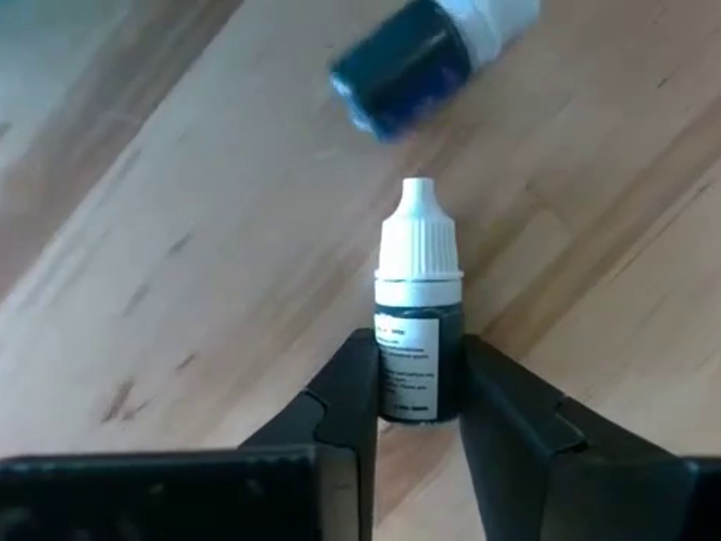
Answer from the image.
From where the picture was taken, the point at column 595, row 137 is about 3.9 inches away.
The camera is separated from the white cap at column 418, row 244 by 3.7 inches.
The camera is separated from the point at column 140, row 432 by 4.7 inches.
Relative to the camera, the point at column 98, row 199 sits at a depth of 4.4 inches.
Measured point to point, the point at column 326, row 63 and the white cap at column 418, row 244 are 1.7 inches apart.
